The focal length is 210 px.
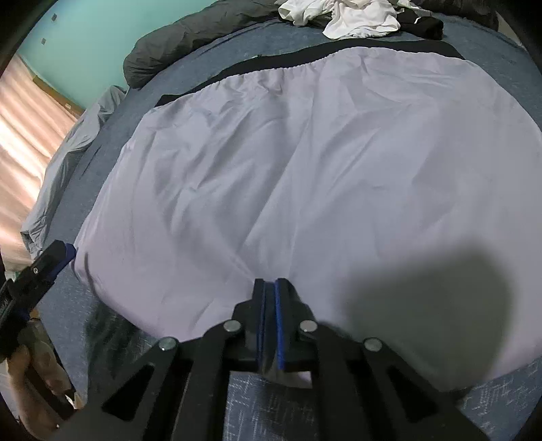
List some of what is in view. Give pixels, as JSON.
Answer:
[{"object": "pale sheet", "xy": [61, 176]}]

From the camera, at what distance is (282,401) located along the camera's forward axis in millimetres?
87

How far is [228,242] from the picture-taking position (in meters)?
0.120

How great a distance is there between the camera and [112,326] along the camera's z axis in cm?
15.6

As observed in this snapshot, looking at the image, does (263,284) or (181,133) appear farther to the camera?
(181,133)

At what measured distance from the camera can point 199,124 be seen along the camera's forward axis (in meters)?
0.164

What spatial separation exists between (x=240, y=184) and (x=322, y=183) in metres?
0.051

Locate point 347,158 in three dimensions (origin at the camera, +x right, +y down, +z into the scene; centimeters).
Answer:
(4.6, -4.4, 11.5)

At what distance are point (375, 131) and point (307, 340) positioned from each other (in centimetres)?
13.0

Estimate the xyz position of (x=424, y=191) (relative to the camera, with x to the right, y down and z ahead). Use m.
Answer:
(0.085, -0.022, 0.090)

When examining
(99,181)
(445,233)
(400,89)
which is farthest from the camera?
(99,181)

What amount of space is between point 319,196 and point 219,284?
0.076 m

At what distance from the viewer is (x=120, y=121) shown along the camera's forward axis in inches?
21.28

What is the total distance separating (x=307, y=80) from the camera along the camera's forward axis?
158mm

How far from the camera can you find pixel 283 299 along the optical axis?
3.68 inches

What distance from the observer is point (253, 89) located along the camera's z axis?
0.167 metres

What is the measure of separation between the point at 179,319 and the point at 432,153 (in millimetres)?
190
